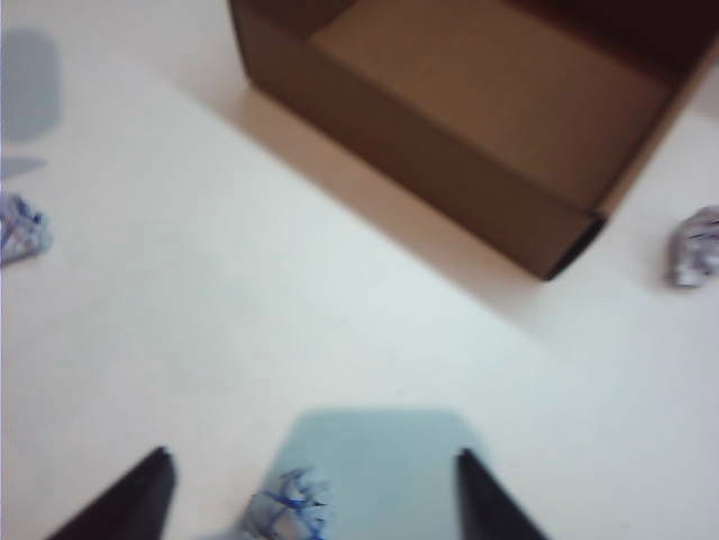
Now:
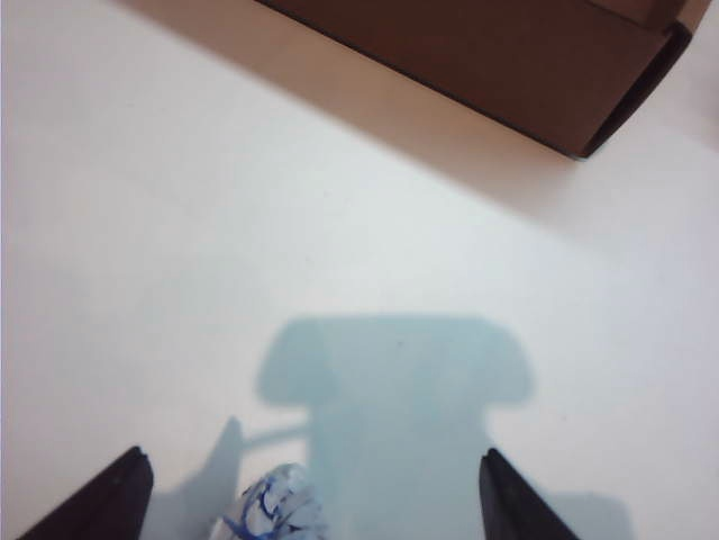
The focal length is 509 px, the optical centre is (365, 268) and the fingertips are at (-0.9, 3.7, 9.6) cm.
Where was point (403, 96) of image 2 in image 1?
[420, 213]
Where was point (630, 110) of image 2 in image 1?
[575, 257]
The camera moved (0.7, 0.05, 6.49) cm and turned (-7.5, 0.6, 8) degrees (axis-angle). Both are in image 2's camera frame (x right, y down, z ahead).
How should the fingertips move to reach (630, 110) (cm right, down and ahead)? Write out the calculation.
In image 1: (575, 257)
Lens distortion: small
Without the rotation = (575, 257) rotated by (7.5, -0.6, -8) degrees = (564, 161)
Shift in x = 564 - 630 = -66 px
Pixels from centre = 564 - 365 = 199 px
Depth = (focal length * move right - pixels from centre * move ahead) / shift = (509 * 0.7 - 199 * 6.49) / (-66) = (356.3 - 1291.51) / (-66) = -935.21 / (-66) = 14.2 cm
Right of the camera = (x - centre x) * depth / focal length = (630 - 365) * 14.2 / 509 = 7.4 cm
Down from the camera = (y - centre y) * depth / focal length = (110 - 268) * 14.2 / 509 = -4.4 cm
Offset = (right, down, depth) - fingertips = (7.4, -4.4, 14.2) - (-0.9, 3.7, 9.6) = (8.3, -8.1, 4.6) cm
Is that point where the fingertips would close? no
